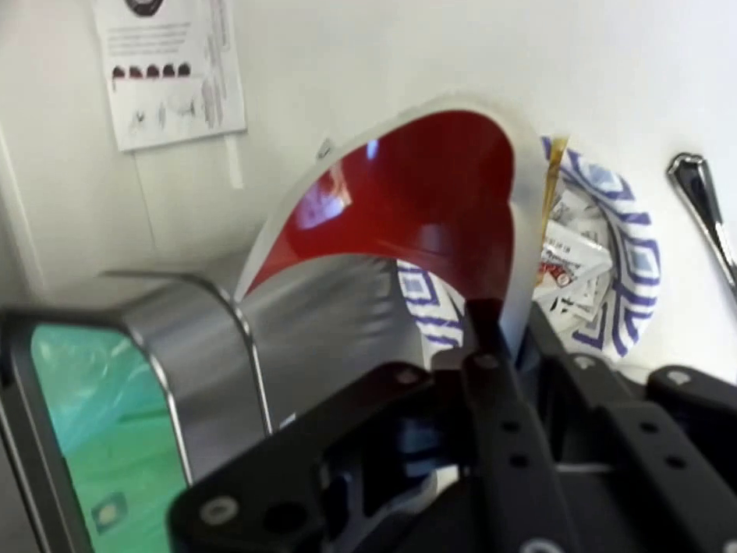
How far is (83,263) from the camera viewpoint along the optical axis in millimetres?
458

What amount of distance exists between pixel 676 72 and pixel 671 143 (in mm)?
35

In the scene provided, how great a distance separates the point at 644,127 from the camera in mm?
298

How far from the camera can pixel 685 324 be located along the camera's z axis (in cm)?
31.8

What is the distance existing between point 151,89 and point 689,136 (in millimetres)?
372

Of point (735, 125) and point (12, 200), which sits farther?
point (12, 200)

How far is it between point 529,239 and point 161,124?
37.9cm

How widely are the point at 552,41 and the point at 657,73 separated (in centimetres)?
5.8

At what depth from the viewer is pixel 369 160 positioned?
18.8 centimetres

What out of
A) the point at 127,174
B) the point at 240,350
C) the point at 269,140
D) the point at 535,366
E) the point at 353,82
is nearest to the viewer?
the point at 535,366

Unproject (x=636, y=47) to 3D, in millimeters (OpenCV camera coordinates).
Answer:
(138, -119, 290)

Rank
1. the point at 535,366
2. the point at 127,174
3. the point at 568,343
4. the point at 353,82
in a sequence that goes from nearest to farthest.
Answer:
the point at 535,366, the point at 568,343, the point at 353,82, the point at 127,174

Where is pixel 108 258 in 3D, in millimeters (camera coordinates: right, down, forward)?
(-209, -14, 472)

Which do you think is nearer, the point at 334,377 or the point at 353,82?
the point at 334,377

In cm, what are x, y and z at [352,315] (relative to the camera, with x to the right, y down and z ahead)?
(-0.9, 2.3, 33.5)

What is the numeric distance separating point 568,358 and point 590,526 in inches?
1.98

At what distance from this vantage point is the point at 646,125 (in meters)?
0.30

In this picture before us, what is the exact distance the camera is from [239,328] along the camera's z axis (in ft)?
0.83

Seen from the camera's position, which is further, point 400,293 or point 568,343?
point 400,293

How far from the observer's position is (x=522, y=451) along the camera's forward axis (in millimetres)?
90

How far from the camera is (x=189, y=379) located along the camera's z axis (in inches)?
8.99

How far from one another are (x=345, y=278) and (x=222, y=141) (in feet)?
0.59

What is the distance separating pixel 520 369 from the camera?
14.4cm
